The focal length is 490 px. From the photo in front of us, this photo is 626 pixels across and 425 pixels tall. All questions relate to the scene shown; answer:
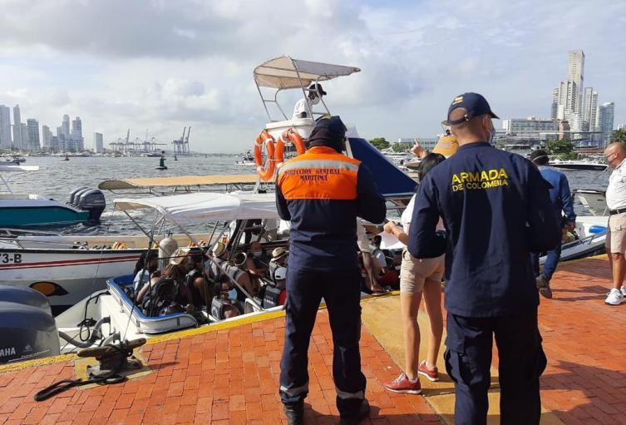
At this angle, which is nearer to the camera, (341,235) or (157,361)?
(341,235)

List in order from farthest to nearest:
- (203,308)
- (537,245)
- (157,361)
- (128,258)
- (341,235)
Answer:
(128,258) > (203,308) > (157,361) > (341,235) > (537,245)

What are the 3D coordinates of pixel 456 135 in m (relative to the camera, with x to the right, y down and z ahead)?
(0.73, -0.39, 2.48)

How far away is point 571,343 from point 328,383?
95.1 inches

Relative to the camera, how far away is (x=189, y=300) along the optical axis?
6723mm

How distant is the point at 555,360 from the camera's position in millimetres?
4199

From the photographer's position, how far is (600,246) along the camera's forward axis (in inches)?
353

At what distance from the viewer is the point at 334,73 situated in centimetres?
945

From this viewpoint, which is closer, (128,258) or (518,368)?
(518,368)

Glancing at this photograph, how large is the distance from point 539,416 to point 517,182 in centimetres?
120

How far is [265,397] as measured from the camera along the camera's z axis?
364 centimetres

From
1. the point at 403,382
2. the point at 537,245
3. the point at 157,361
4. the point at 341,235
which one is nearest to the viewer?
the point at 537,245

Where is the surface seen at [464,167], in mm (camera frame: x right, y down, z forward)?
(714, -212, 2301)

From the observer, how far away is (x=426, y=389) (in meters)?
3.65

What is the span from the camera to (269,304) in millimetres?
6277

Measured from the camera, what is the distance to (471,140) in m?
2.42

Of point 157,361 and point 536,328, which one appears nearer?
point 536,328

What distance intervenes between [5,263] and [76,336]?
369 cm

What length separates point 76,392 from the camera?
379 centimetres

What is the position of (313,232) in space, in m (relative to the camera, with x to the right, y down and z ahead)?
(0.00, 0.12, 2.97)

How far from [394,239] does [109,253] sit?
6198mm

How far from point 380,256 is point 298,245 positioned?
4050mm

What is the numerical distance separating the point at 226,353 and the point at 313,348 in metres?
0.79
